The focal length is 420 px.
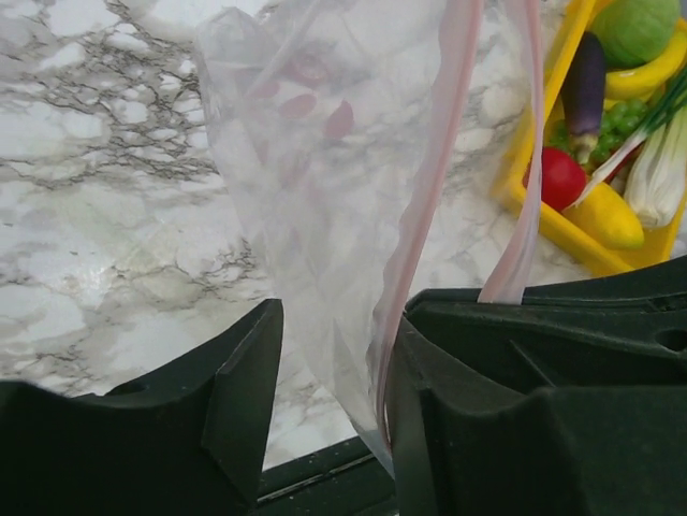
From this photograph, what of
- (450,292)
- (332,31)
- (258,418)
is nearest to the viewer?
(258,418)

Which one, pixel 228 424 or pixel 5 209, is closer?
pixel 228 424

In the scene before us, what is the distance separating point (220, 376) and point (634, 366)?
0.12 meters

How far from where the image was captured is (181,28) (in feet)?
1.35

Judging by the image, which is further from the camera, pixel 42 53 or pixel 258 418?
pixel 42 53

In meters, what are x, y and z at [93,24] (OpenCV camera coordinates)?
(-0.234, -0.221, 0.385)

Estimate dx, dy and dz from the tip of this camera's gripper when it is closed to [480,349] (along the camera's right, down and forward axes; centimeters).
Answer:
(5.3, 1.1, -0.3)

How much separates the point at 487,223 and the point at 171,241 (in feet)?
1.17

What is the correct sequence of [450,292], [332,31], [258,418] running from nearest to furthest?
[258,418], [450,292], [332,31]

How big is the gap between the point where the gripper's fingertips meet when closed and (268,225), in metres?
0.29

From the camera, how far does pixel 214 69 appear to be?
0.41 m

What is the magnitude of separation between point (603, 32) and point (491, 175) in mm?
244

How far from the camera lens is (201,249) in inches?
15.75

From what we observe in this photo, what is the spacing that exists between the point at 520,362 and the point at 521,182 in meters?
0.36

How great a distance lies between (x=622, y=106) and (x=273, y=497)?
61.1cm

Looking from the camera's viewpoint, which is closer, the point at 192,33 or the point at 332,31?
the point at 192,33

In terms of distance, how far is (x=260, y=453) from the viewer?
0.363ft

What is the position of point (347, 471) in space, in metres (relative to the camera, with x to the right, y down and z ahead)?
(0.001, 0.213, 0.429)

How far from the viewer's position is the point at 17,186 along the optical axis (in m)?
0.35

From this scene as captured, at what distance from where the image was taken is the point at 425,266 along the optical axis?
1.567 ft

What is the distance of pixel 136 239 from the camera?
38.2 cm

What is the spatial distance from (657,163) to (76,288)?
0.65m

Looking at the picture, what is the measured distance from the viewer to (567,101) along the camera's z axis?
50.5 centimetres

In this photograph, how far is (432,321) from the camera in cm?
14.7

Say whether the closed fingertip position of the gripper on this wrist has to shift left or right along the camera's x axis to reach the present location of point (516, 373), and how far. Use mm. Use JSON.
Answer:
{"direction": "right", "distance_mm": 66}

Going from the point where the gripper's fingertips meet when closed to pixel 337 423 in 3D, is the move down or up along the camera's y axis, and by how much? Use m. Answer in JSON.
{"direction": "down", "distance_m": 0.145}

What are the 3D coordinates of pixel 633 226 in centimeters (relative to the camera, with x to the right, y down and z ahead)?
(32.3, -4.1, 46.7)
